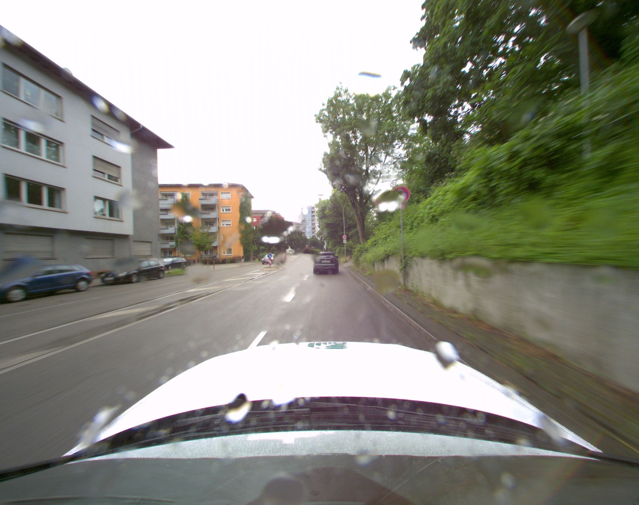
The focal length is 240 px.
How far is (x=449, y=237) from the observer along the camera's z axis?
16.6ft

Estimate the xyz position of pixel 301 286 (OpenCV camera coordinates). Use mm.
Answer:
(-991, 1559, 10749)

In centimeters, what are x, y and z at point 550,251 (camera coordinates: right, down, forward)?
(283, 1, 299)

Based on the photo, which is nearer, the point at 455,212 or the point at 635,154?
the point at 635,154

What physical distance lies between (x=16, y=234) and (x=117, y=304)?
40.8ft

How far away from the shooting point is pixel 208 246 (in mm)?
38545

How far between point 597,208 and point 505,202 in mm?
1639

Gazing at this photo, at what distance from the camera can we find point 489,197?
19.2ft

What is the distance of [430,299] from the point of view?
6008 millimetres

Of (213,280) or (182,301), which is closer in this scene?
(182,301)

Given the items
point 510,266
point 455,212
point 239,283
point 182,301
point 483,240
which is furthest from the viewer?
point 239,283

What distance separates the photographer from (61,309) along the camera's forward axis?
7183 mm

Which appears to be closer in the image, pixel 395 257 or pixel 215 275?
pixel 395 257

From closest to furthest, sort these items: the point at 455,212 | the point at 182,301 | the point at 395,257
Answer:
the point at 455,212 < the point at 182,301 < the point at 395,257

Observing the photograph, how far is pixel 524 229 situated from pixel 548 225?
0.51 metres

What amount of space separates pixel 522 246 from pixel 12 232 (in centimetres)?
2220

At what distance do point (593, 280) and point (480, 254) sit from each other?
5.85 feet

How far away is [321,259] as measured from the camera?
16.1m

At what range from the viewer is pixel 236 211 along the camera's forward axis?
47600mm

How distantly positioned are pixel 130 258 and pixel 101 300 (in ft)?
51.3

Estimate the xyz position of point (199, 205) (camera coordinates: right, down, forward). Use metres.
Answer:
(-24.25, -8.80, 46.40)

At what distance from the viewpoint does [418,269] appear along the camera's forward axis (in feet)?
23.3

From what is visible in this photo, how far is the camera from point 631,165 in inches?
137
